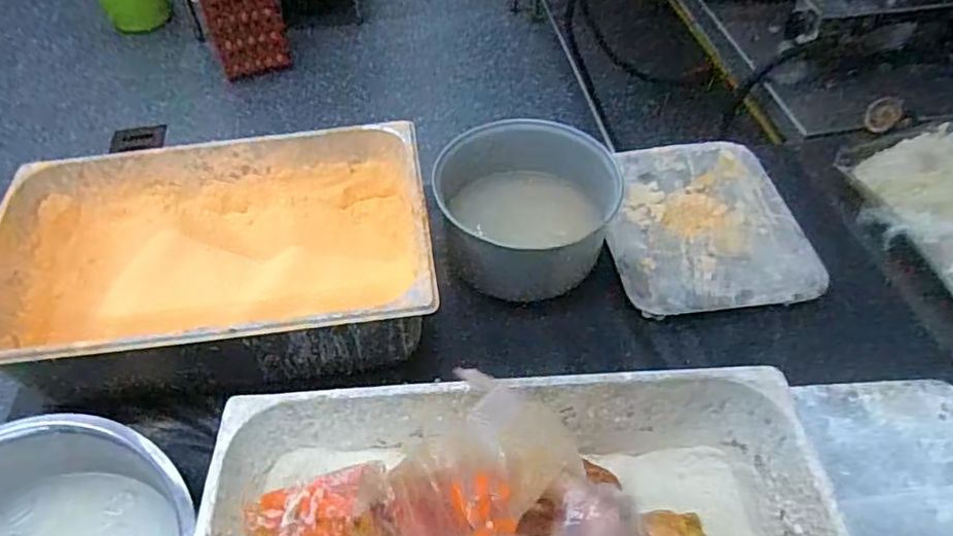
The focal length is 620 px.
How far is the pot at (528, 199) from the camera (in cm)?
82.1
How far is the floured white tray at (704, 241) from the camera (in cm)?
85.1
